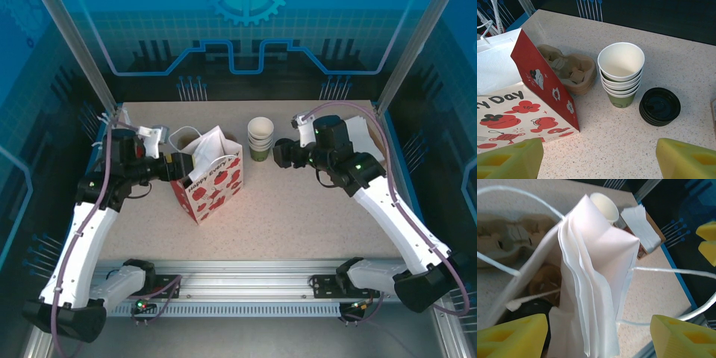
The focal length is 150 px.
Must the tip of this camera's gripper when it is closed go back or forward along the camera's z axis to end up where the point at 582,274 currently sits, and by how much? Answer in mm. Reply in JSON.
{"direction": "forward", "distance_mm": 60}

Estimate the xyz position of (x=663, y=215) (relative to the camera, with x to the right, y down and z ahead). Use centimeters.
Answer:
(37.7, -29.6, 81.2)

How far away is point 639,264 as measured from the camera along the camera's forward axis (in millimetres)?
630

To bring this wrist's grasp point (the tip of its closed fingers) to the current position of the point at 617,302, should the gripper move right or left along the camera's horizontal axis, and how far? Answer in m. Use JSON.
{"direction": "right", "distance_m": 0.025}

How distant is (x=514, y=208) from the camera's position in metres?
0.429

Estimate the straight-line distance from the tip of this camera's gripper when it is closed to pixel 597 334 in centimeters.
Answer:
5.0

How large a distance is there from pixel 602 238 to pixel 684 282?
733mm

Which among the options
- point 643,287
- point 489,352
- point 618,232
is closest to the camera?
point 489,352

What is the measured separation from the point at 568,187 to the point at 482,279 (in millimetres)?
468

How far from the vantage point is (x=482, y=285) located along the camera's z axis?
31.8cm

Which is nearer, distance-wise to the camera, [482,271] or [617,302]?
[617,302]

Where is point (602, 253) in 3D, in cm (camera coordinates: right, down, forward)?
(1.0, -2.7, 26.3)

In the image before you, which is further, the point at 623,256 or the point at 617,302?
the point at 623,256

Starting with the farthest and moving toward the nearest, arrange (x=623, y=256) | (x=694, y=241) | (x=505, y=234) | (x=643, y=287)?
(x=694, y=241) > (x=643, y=287) > (x=505, y=234) > (x=623, y=256)

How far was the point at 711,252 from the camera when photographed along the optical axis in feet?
0.745

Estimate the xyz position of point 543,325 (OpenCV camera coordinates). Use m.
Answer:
(-0.033, 0.035, 0.089)

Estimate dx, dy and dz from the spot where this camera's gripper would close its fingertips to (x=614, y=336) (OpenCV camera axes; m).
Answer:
(0.016, 0.031, 0.046)

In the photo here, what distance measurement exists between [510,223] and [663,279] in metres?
0.636

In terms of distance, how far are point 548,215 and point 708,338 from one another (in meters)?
0.390

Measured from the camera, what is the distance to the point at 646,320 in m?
0.522

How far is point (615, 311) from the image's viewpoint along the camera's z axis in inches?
6.73

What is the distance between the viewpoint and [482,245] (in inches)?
11.70

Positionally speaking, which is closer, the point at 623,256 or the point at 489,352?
the point at 489,352

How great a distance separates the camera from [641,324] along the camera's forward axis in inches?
19.13

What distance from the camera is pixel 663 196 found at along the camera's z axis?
79.0 cm

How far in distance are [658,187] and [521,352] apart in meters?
0.967

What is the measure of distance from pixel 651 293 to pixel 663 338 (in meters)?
0.554
